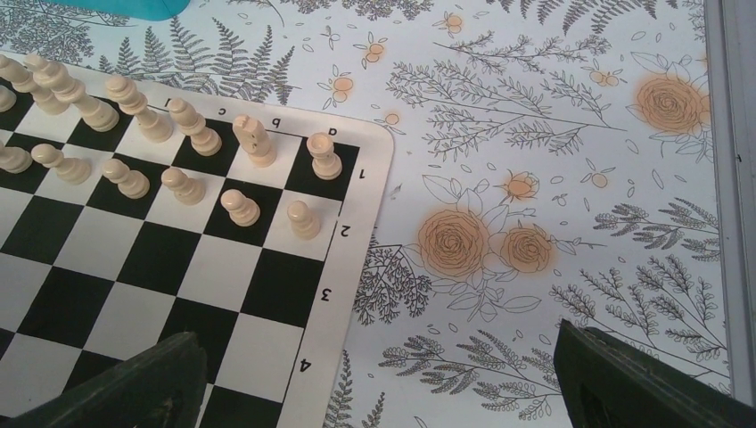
Quick one: gripper-relative move to the pawn seen at (71, 167), all three components? Answer in a sentence.
Move 190 mm to the left, 2 mm up and 141 mm forward.

What forward distance along the gripper's pointing direction separates the fingertips from the chessboard seen at (129, 271)? Tell me briefly.
About 104 mm.

Does the end effector have to travel left to line up with the chessboard seen at (129, 271)? Reply YES or NO.
YES

